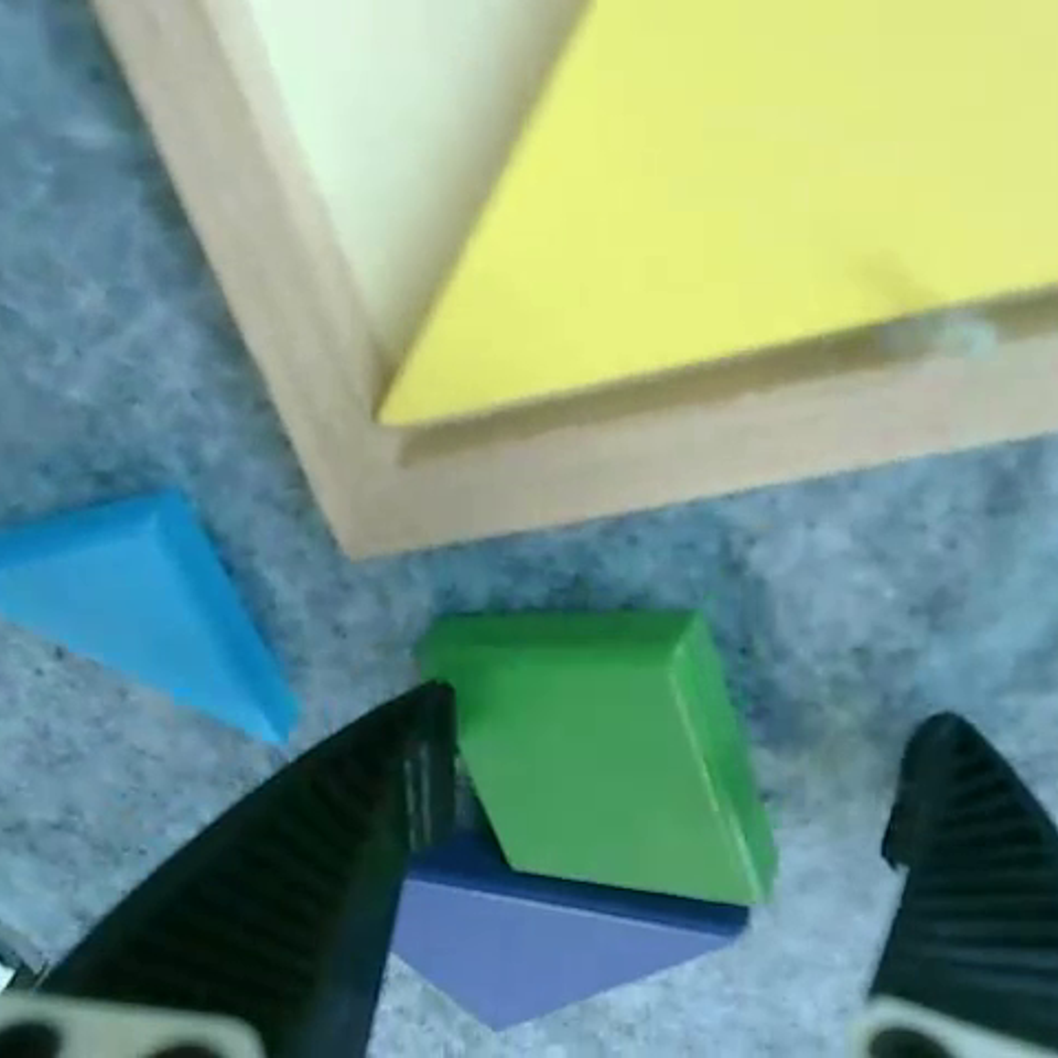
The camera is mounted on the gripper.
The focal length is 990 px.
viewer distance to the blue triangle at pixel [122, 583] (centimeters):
11.2
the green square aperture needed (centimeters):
3.4
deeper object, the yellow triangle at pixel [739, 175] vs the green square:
green square
